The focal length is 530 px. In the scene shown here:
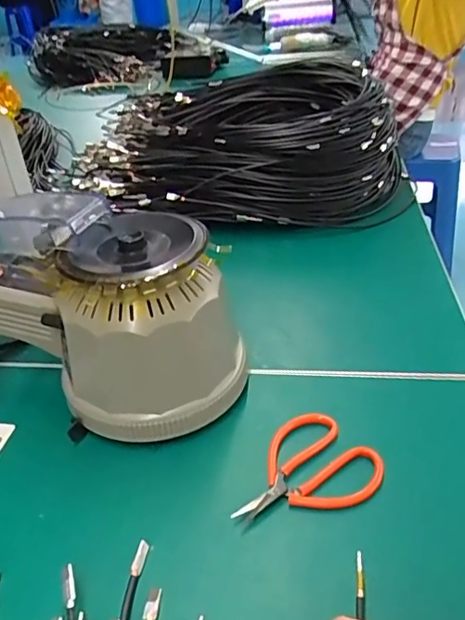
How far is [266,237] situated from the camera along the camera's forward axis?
0.710m

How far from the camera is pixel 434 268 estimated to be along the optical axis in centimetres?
73.9

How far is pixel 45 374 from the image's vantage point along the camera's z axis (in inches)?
20.04

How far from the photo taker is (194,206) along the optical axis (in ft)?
2.390

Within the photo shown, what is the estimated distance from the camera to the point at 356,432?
421mm

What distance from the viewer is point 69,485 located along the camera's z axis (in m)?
0.400

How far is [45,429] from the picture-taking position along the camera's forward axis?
448mm

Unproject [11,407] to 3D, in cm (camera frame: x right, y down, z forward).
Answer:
(-19.9, 8.8, 47.4)

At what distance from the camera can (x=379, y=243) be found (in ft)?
2.435

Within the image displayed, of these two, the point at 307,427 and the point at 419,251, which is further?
the point at 419,251

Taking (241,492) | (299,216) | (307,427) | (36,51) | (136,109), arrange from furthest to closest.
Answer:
(36,51) → (136,109) → (299,216) → (307,427) → (241,492)

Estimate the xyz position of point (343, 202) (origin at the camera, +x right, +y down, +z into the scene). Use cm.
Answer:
(15.5, -14.9, 74.1)

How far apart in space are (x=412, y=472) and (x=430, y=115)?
153.5cm

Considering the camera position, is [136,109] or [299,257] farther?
[136,109]

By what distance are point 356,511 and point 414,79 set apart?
1488 mm

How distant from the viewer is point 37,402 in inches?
18.68

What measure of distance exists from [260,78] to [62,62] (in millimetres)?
1075

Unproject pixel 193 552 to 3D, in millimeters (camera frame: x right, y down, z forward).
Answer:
(-26, 162, 351)

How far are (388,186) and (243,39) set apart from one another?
1.740 m

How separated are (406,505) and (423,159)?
1579mm

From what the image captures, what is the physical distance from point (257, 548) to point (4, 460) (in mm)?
219

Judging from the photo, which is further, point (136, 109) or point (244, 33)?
point (244, 33)

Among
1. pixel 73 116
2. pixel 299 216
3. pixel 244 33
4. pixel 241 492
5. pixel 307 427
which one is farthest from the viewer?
pixel 244 33
